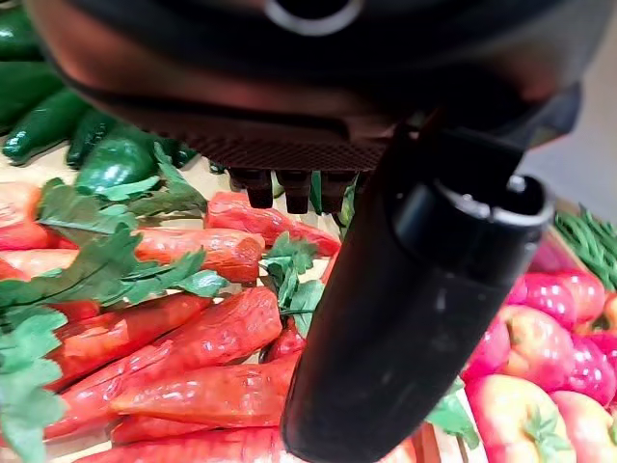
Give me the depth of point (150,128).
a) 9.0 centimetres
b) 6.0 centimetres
b
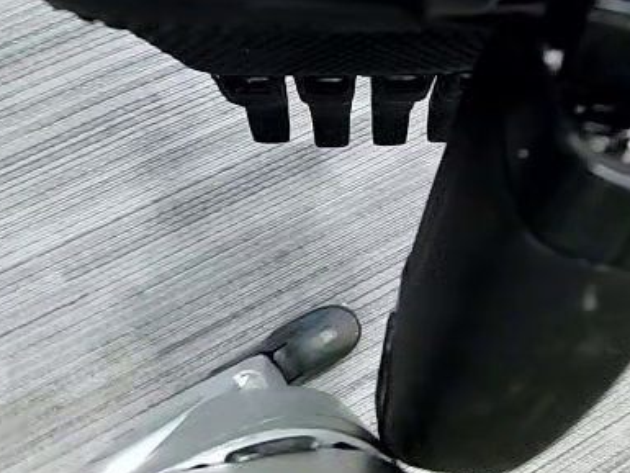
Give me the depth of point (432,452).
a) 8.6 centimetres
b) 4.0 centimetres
a
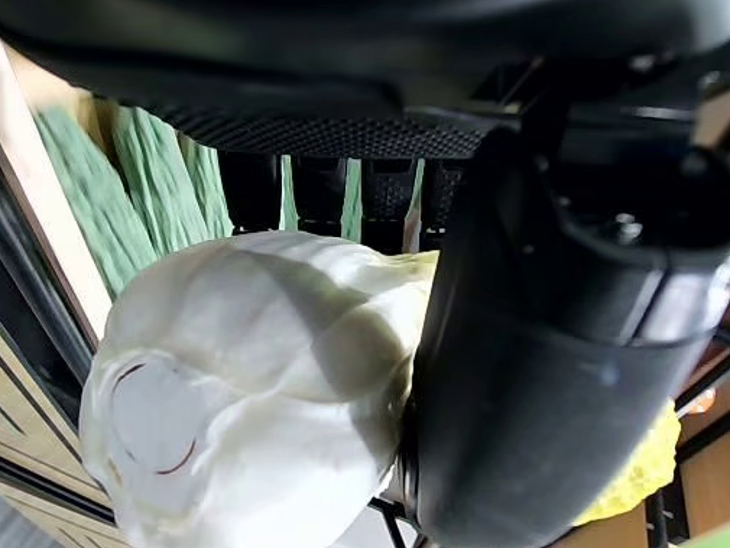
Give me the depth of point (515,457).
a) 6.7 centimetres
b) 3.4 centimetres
a
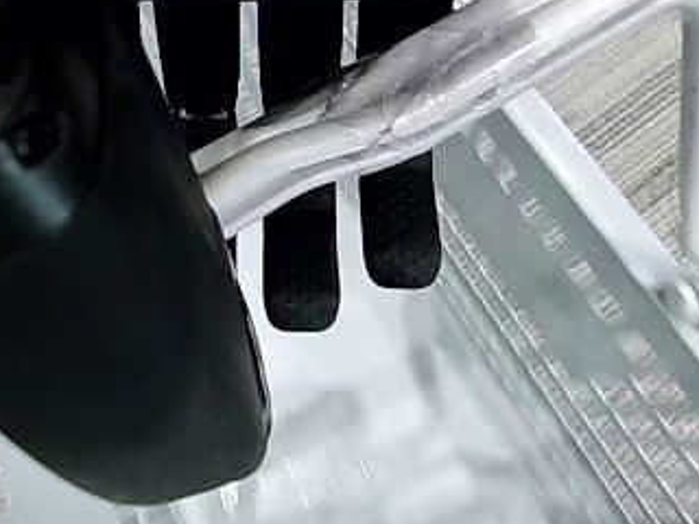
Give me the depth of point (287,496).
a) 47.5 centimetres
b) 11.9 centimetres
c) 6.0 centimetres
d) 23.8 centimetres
a
